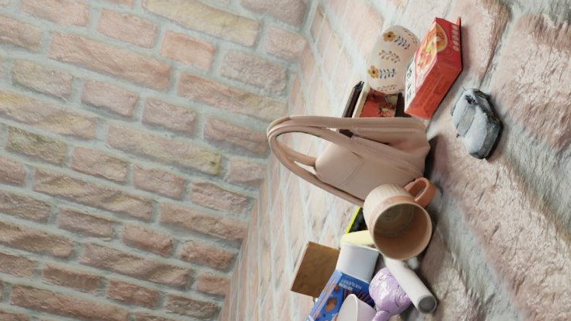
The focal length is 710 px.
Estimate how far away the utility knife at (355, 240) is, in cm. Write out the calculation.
Opposite edges: (340, 240), (374, 243)
Real size across the line of sight ≈ 5.9 cm
Size in the image = √((374 - 340)² + (243 - 240)²) = 34 px
Depth = focal length · real size / size in the image = 710 · 5.9 / 34 = 123.2 cm
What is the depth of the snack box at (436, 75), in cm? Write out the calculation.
Opposite edges: (460, 18), (411, 115)
Real size across the line of sight ≈ 16.7 cm
Size in the image = √((460 - 411)² + (115 - 18)²) = 109 px
Depth = focal length · real size / size in the image = 710 · 16.7 / 109 = 108.8 cm
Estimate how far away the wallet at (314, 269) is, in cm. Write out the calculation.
Opposite edges: (324, 245), (307, 295)
Real size across the line of sight ≈ 9.7 cm
Size in the image = √((324 - 307)² + (295 - 245)²) = 53 px
Depth = focal length · real size / size in the image = 710 · 9.7 / 53 = 129.9 cm
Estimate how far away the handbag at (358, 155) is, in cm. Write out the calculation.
Opposite edges: (269, 145), (430, 147)
Real size across the line of sight ≈ 24.6 cm
Size in the image = √((430 - 269)² + (147 - 145)²) = 161 px
Depth = focal length · real size / size in the image = 710 · 24.6 / 161 = 108.5 cm
